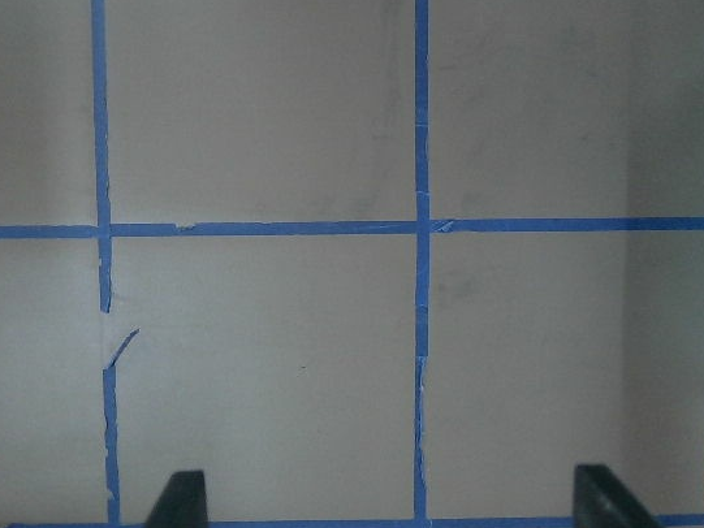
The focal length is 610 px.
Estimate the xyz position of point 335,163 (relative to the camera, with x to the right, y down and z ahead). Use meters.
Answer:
(-0.013, -0.078, 0.465)

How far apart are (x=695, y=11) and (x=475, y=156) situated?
0.652 ft

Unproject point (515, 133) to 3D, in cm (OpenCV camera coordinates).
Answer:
(12.6, -10.0, 46.6)

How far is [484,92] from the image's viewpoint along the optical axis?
46.3cm

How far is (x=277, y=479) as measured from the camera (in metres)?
0.487

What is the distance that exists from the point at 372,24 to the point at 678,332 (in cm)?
33.9

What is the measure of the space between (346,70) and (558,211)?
19.6 cm

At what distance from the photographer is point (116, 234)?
466 mm

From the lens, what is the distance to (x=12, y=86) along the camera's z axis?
45.4 centimetres

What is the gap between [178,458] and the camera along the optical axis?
48.3cm

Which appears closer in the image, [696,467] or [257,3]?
[257,3]

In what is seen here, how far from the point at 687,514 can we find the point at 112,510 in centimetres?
46.9

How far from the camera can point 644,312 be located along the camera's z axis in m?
0.482

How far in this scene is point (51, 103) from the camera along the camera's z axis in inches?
17.95

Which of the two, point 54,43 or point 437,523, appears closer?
point 54,43

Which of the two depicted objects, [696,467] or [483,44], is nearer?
[483,44]

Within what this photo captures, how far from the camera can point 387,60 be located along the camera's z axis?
1.507ft

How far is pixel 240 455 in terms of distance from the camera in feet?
1.589

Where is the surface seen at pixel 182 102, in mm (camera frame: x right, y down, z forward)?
(-129, -123, 458)

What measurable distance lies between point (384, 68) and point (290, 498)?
34.8 centimetres

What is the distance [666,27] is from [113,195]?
1.447ft
